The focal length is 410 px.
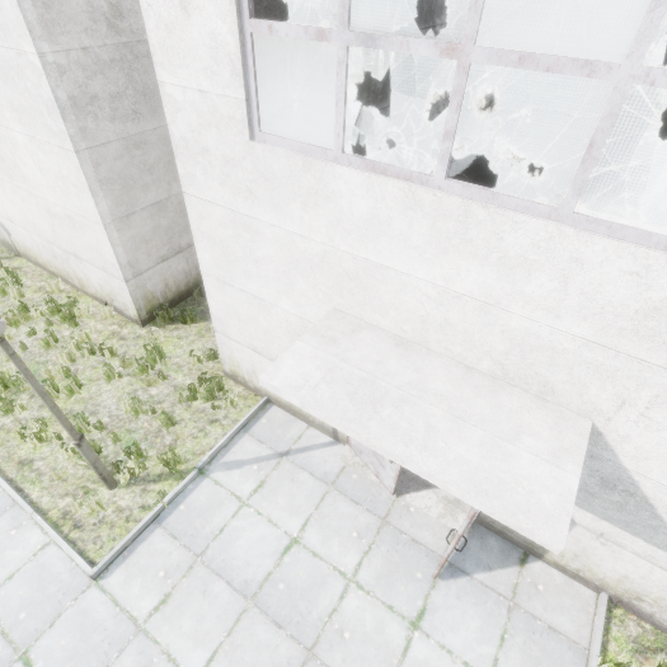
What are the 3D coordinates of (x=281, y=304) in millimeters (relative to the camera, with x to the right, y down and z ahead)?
(-778, -428, 6026)

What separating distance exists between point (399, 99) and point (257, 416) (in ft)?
26.5

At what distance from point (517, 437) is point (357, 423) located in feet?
5.19

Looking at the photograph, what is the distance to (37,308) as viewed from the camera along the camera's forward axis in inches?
389

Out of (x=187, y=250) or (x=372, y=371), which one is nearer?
(x=372, y=371)

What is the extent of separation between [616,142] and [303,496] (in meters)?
17.6

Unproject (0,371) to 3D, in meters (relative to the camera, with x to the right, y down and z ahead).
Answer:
(-6.48, 0.75, 7.85)

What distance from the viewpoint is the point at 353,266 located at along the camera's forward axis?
4828 mm

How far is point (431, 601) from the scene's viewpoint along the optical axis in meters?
5.59

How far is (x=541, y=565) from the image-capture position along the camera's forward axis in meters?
5.98

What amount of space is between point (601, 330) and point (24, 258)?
1370 cm

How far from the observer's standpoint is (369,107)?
881cm

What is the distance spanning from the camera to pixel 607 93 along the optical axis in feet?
49.5

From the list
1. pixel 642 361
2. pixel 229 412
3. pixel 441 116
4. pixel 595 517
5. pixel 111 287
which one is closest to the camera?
pixel 642 361

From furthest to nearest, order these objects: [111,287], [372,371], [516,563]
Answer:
1. [111,287]
2. [516,563]
3. [372,371]

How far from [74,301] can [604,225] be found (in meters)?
10.7

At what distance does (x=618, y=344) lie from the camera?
11.9 feet

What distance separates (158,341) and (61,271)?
3809 millimetres

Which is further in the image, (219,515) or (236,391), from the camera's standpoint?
(236,391)

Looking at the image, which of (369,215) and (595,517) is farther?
(595,517)

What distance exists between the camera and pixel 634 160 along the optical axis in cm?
1338

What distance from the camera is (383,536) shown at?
6.20m

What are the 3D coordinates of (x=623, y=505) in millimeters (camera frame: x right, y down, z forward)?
(3271, 1944, 4604)
